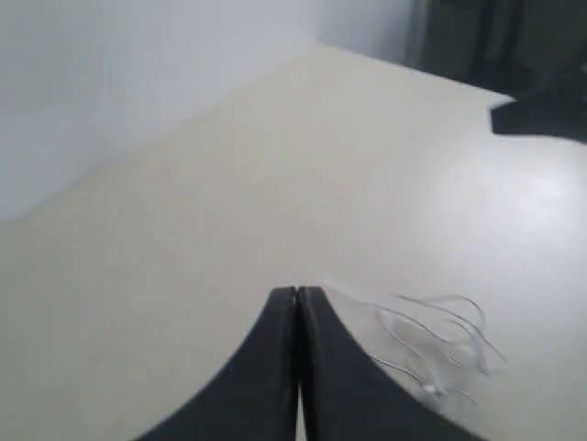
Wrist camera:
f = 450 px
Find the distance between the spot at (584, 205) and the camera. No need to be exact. About 63 centimeters
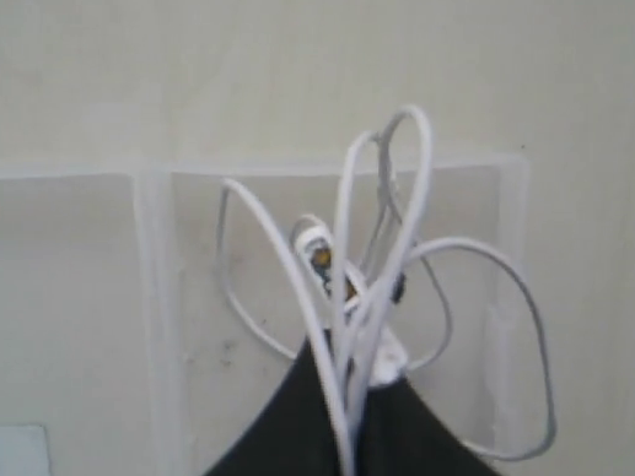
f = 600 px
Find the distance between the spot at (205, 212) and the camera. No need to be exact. About 16 centimeters
